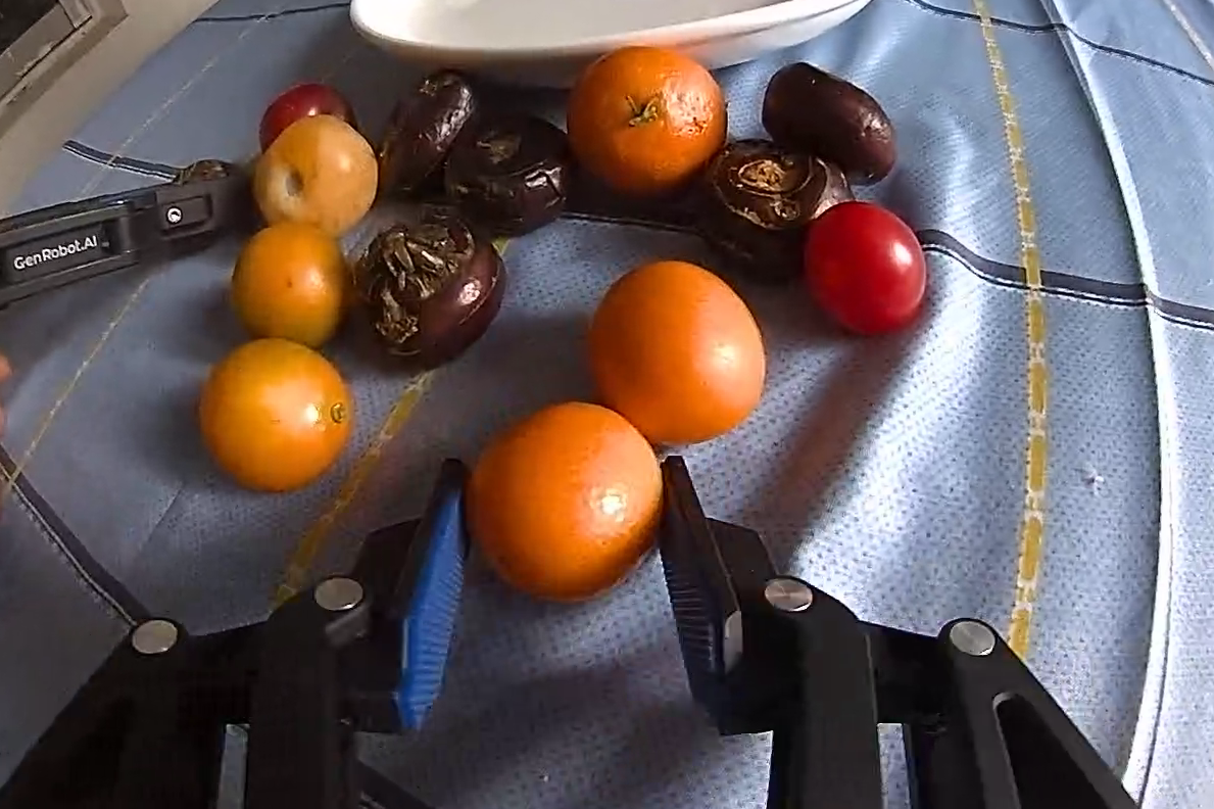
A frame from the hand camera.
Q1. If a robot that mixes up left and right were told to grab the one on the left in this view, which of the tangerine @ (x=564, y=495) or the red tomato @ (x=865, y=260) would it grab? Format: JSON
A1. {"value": "the red tomato"}

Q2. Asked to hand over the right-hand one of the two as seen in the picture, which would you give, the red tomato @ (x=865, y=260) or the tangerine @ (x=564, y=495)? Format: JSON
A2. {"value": "the red tomato"}

